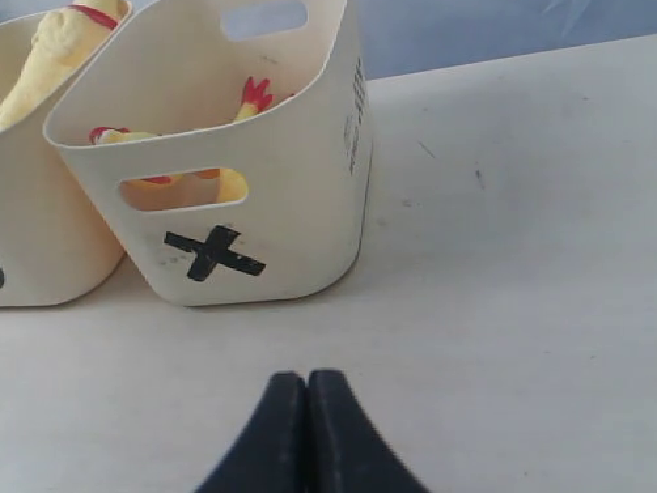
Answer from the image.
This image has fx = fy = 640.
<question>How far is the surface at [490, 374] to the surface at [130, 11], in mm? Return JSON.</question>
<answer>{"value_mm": 411}</answer>
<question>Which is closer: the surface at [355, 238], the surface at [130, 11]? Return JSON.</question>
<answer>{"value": "surface at [355, 238]"}</answer>
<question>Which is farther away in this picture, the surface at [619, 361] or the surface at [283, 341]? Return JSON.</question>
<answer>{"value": "surface at [283, 341]"}</answer>
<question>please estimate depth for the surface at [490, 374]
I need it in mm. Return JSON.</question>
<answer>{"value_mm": 349}</answer>
